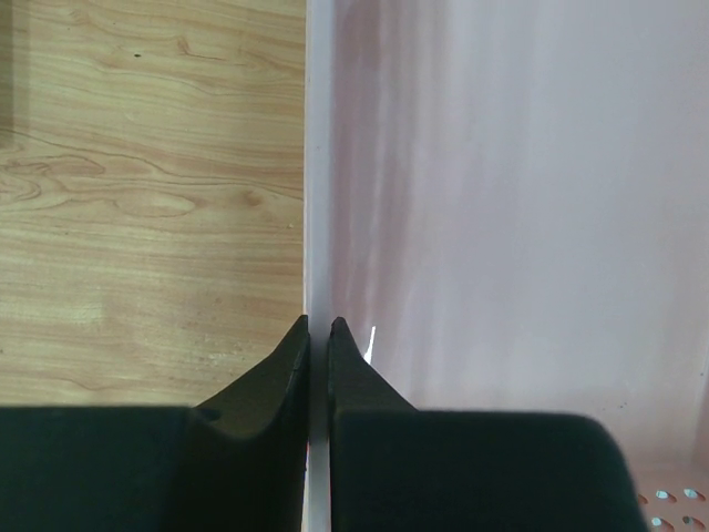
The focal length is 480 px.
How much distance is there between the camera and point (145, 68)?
0.238 m

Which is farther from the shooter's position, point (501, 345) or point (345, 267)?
point (501, 345)

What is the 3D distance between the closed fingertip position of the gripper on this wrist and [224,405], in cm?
7.1

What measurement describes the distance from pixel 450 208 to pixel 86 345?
0.218 meters

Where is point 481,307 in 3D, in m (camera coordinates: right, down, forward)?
(0.064, 0.021, 0.244)

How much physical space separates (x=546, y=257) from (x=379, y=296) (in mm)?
88

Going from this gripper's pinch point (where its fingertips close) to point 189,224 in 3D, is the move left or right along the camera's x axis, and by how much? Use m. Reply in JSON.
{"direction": "left", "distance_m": 0.079}

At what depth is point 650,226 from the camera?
24.5cm

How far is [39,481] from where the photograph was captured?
0.030m

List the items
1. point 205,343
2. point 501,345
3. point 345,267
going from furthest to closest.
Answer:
point 205,343 > point 501,345 > point 345,267

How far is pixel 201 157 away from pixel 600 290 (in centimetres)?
22.0

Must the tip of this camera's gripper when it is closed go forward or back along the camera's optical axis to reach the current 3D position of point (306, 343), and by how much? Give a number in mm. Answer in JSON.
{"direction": "back", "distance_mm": 32}

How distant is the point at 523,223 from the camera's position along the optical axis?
24.0 centimetres

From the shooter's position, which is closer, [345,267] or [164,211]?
[345,267]

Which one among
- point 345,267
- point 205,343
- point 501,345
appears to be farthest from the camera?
point 205,343

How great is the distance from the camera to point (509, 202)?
0.777 ft

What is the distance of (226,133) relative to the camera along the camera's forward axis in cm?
24.6

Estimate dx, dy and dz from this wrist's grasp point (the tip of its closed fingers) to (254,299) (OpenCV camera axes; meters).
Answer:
(-0.046, 0.000, 0.117)

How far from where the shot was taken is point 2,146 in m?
0.245

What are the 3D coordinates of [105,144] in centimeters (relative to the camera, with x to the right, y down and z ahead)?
(-13.1, -6.4, 24.6)

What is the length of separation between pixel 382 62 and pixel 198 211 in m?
0.122

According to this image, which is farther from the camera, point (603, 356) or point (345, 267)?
point (603, 356)

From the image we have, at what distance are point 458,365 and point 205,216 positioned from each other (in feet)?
0.509

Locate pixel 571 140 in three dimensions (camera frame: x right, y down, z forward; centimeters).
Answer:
(10.6, -6.2, 23.5)

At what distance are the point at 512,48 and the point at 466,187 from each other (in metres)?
0.068

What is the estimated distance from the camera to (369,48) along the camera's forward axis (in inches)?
8.51

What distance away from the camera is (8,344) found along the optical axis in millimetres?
269
